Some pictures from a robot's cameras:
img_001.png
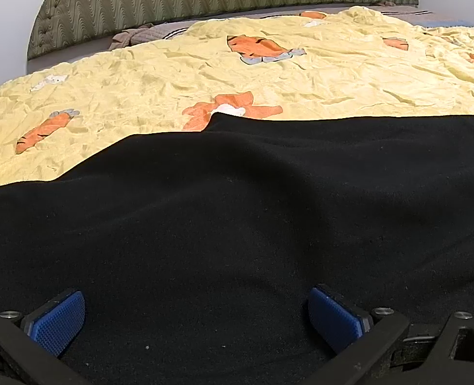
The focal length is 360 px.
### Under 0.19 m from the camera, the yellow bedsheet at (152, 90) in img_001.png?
Nope.

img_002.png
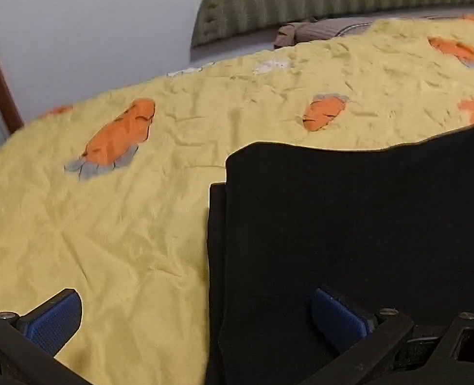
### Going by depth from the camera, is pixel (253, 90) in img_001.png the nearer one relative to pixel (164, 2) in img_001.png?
Yep.

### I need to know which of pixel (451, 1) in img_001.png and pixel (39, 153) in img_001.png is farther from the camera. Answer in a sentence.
Pixel (451, 1) in img_001.png is the farther one.

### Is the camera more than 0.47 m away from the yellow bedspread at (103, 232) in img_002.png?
Nope.

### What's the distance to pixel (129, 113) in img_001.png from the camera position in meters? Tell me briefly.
0.353 m or so.

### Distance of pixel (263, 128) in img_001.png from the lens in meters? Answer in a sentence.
The camera is 0.264 m from pixel (263, 128) in img_001.png.

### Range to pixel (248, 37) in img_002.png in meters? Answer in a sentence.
I'd estimate 1.267 m.

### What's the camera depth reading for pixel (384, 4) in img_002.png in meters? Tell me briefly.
About 1.248 m from the camera.

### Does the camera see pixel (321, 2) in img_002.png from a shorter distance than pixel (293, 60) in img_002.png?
Nope.

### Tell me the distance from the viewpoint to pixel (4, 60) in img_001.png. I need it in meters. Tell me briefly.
Around 1.052 m.

